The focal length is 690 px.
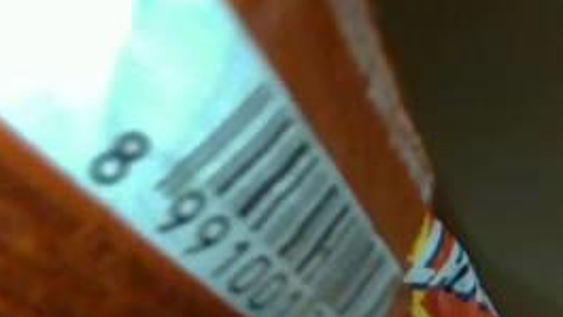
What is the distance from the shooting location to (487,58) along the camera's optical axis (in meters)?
0.073

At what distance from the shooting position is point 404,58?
0.074 m

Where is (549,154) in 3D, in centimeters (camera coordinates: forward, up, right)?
(7.9, 0.0, 3.0)

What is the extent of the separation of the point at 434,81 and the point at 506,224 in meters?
0.022

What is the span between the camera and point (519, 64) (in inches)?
2.89

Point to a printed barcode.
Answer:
(268, 207)

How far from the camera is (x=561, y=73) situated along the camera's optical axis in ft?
0.242

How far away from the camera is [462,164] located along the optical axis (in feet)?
0.265

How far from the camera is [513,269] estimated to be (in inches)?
3.52

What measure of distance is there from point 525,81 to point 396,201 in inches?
0.74

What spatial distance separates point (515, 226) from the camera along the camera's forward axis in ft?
0.280

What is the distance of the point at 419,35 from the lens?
0.236 feet

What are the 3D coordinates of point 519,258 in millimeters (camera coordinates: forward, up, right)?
(88, -13, 30)
